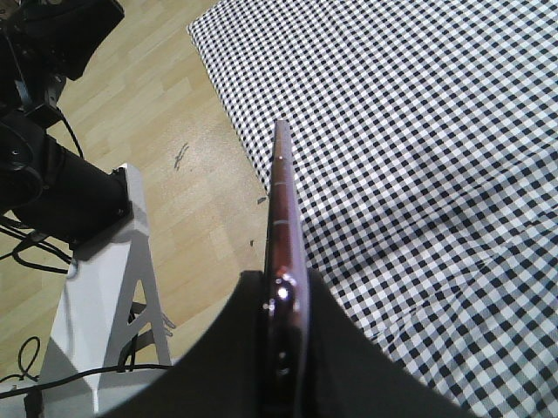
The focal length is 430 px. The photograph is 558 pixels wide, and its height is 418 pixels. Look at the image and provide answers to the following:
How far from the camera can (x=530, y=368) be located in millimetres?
411

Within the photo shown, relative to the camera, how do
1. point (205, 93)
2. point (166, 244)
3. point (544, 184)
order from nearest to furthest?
point (544, 184), point (166, 244), point (205, 93)

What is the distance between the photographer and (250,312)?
0.300ft

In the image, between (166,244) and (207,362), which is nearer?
(207,362)

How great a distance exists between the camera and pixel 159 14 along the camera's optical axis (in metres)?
2.434

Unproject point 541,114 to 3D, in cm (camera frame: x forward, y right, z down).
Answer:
(62.6, 36.6, -11.6)

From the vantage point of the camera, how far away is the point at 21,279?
1.872 metres

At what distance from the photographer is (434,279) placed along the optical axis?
58.1 centimetres

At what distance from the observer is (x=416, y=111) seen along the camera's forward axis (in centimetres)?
72.6

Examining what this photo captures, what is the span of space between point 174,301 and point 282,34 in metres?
0.914

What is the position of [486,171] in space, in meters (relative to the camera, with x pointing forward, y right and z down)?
(0.622, 0.286, -0.035)

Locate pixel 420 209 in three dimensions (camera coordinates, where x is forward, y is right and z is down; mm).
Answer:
(643, 201, 20)

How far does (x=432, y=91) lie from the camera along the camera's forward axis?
2.393ft

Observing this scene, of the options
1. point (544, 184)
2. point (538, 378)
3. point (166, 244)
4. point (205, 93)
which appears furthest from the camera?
point (205, 93)

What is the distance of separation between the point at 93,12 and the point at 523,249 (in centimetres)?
49.8

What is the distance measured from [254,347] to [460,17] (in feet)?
2.734

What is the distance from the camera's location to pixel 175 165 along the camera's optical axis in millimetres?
1749

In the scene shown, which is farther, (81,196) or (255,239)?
(255,239)

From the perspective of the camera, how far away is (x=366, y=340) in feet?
0.271

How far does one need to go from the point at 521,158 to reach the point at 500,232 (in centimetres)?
11.3

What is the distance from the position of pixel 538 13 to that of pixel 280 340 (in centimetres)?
80.5

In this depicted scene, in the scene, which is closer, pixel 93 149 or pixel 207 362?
pixel 207 362

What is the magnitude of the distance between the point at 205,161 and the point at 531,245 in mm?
1330
